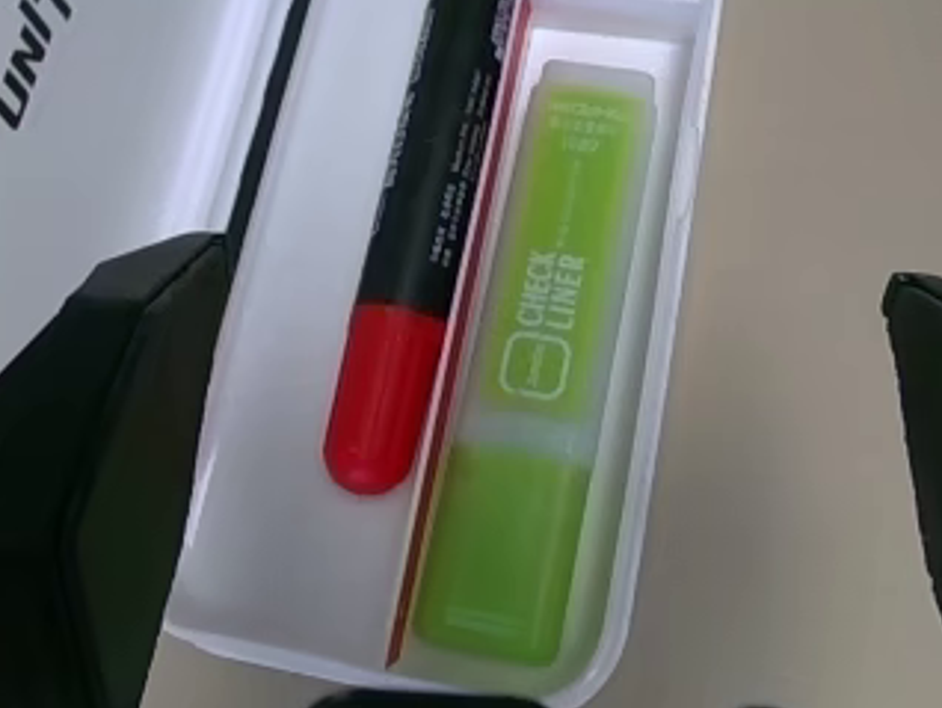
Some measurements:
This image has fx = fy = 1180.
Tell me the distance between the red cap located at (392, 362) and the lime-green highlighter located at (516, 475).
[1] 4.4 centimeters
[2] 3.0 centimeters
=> 2
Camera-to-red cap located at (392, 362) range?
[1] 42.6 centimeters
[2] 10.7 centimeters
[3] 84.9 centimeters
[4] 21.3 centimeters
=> 4
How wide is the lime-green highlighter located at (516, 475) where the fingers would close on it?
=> 2.5 centimeters.
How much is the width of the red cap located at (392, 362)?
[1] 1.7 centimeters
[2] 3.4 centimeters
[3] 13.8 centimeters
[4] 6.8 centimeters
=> 1
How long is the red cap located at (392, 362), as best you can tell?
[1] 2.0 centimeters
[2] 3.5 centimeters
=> 2
